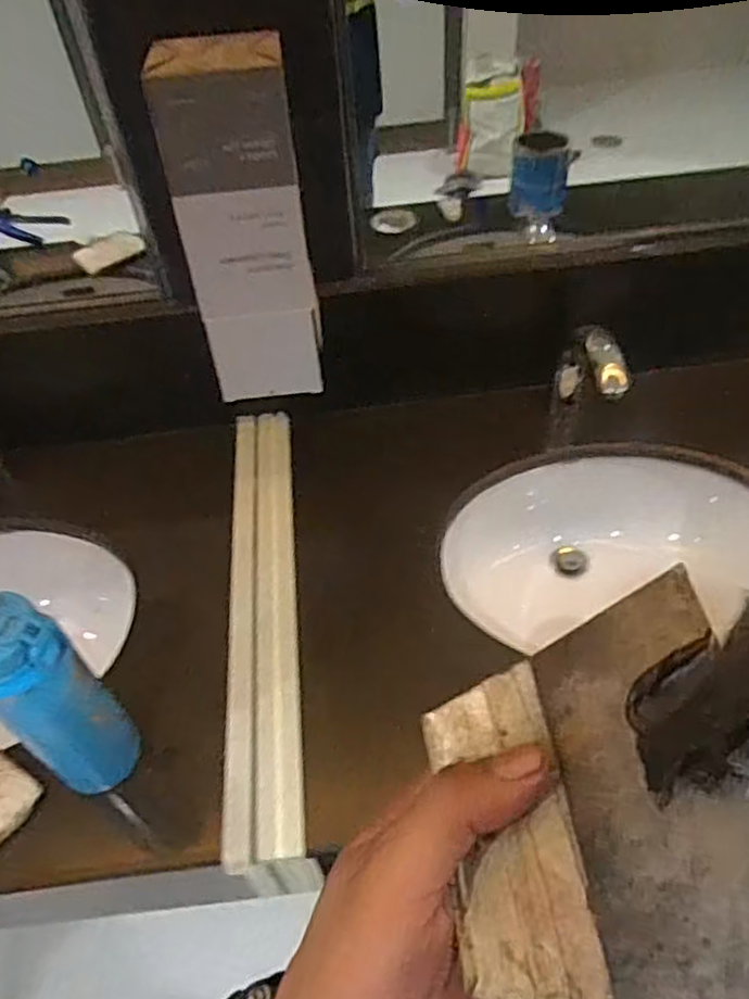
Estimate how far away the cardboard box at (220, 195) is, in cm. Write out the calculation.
Endpoints: (206, 35), (259, 400)
True span ≈ 39.2 cm
Span in pixels = √((259 - 206)² + (400 - 35)²) = 369 px
Focal length ≈ 710 px
Depth = focal length × true span / span in pixels = 710 × 39.2 / 369 = 75.4 cm
